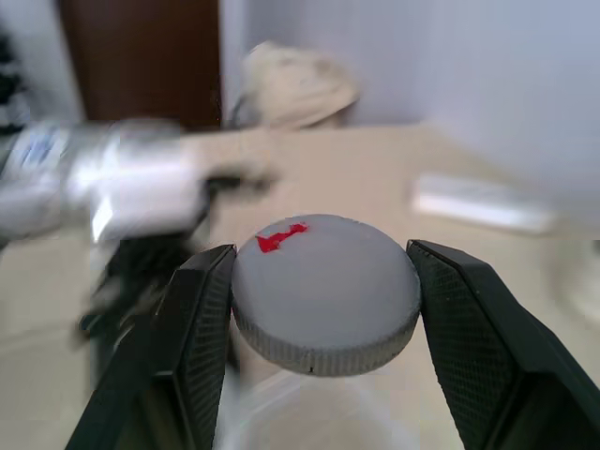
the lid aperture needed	4.6 centimetres
